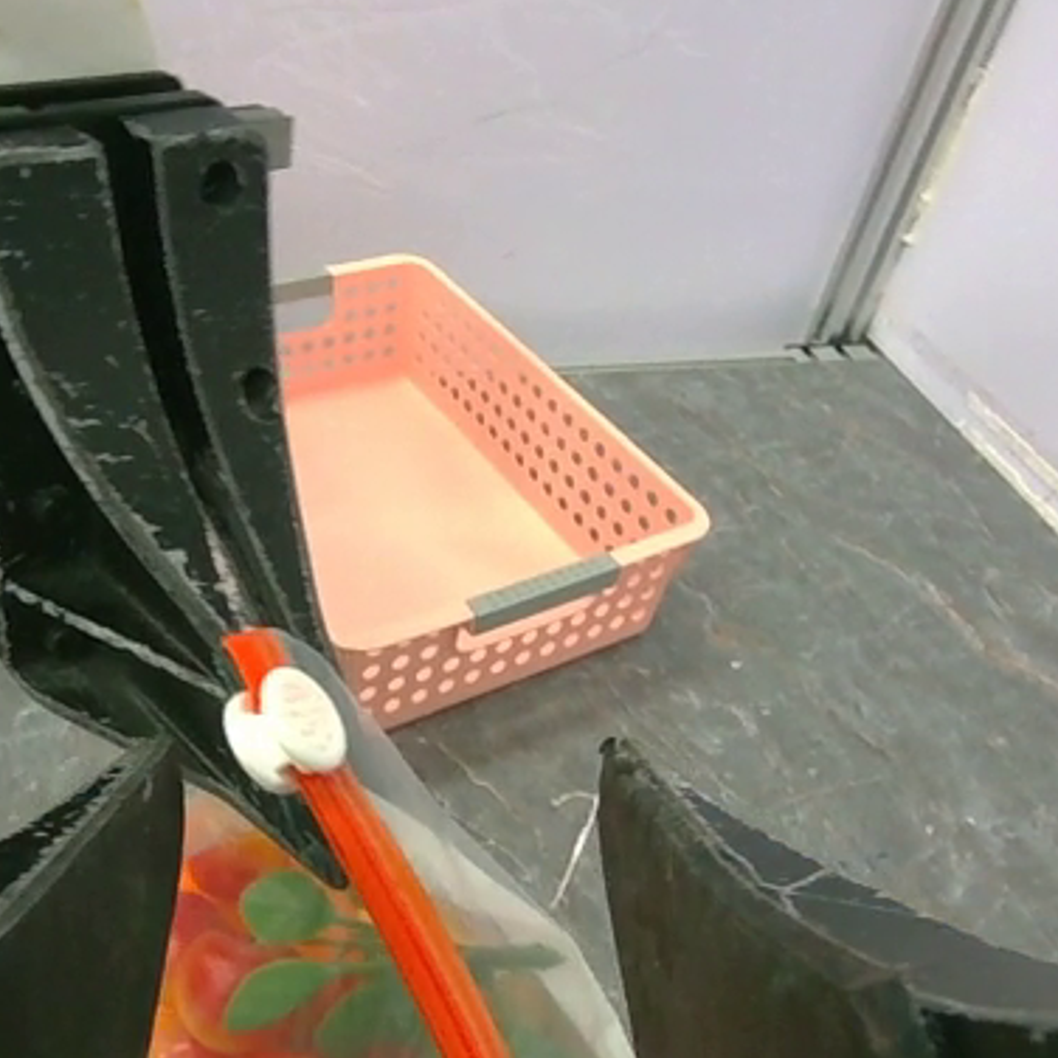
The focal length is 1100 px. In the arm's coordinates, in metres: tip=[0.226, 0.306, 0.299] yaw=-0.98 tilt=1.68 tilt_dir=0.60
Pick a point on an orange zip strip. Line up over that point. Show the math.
Orange zip strip: at (431, 963)
Spot straight below the gripper: (378, 808)
Offset right in the image: about 0.009 m
Offset up in the image: about -0.018 m
Image right, in the arm's axes = (cos(yaw), sin(yaw)) = (cos(-0.98), sin(-0.98)) = (0.557, -0.830)
Image up, in the arm's axes = (-sin(yaw), cos(yaw)) = (0.830, 0.557)
Move = offset right * image right + offset up * image up = 0.009 * (0.557, -0.830) + (-0.018) * (0.830, 0.557) = (-0.010, -0.017) m
Goal = tip + move = (0.226, 0.306) + (-0.010, -0.017) = (0.216, 0.289) m
Length of the move = sqrt((-0.010)^2 + (-0.017)^2) = 0.01972 m
Already lined up (within 0.02 m)? 0.01972 < 0.02, so yes
